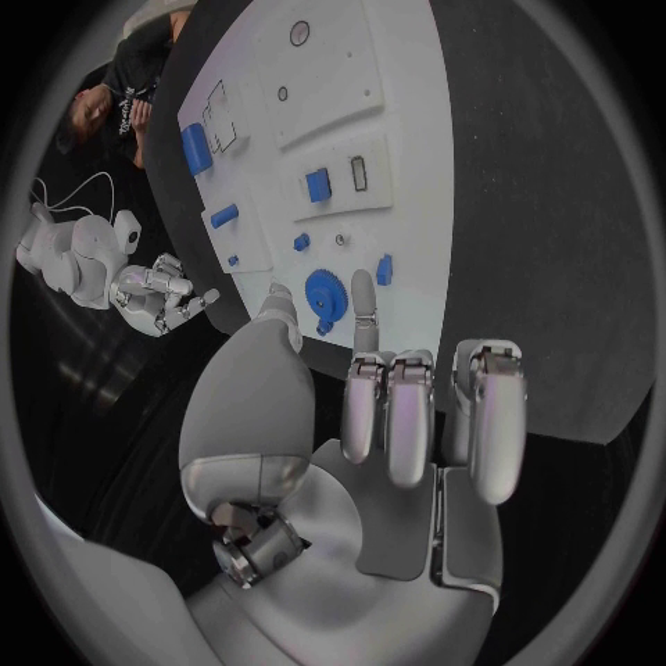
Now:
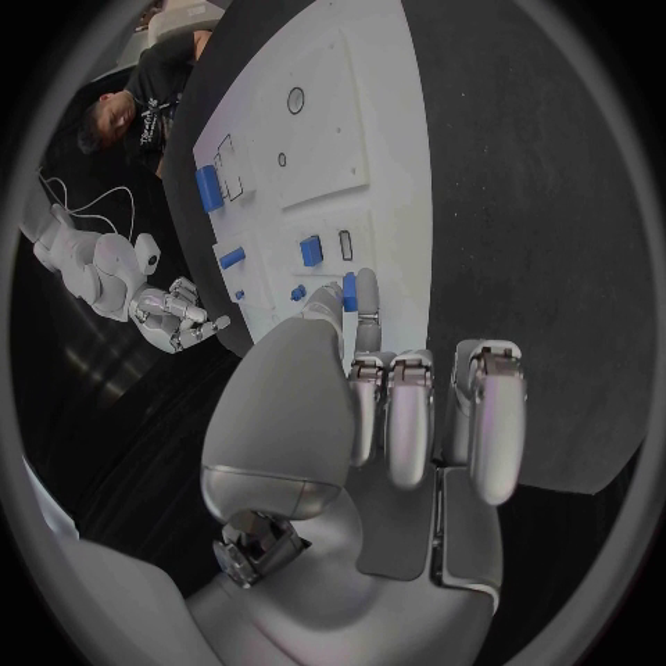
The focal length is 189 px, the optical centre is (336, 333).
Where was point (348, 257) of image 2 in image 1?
[362, 187]
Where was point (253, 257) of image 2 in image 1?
[247, 212]
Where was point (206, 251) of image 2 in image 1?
[193, 225]
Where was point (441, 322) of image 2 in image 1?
[465, 255]
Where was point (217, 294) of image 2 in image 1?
[206, 268]
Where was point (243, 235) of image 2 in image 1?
[236, 189]
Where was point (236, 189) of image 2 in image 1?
[228, 137]
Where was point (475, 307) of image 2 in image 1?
[499, 236]
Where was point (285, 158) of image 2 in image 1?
[286, 92]
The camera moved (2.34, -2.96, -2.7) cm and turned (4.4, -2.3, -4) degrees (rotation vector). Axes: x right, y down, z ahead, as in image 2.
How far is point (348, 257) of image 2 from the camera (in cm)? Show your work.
In image 1: (362, 187)
Lens distortion: too large to triangulate
Depth ≈ 18.1 cm
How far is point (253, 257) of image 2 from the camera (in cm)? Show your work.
In image 1: (247, 212)
Lens distortion: too large to triangulate
Depth ≈ 25.5 cm
